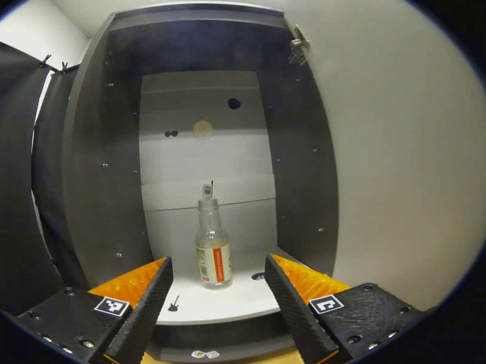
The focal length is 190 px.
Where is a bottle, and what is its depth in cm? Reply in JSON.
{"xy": [212, 237], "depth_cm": 33.3}
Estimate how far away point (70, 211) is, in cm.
16.8
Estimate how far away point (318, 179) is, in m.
0.340
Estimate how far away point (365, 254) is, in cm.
20.0
